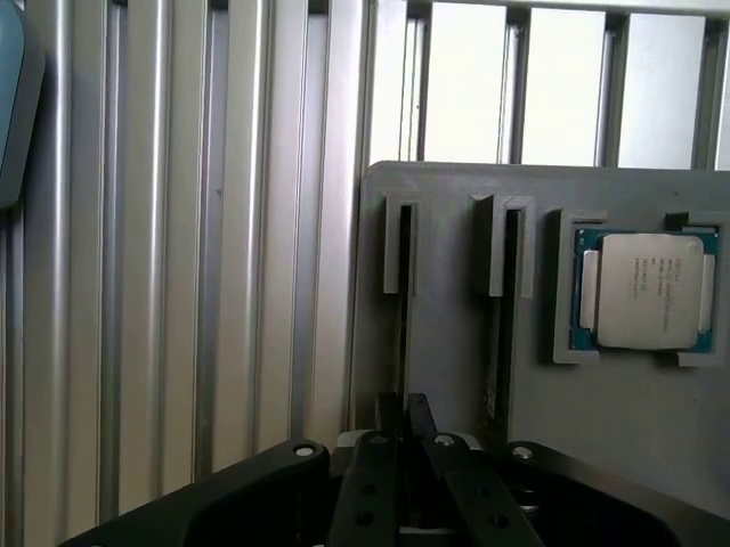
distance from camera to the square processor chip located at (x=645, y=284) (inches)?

The camera is 6.4 inches from the square processor chip located at (x=645, y=284).

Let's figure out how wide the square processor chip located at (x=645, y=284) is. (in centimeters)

Approximately 5.0 centimeters.

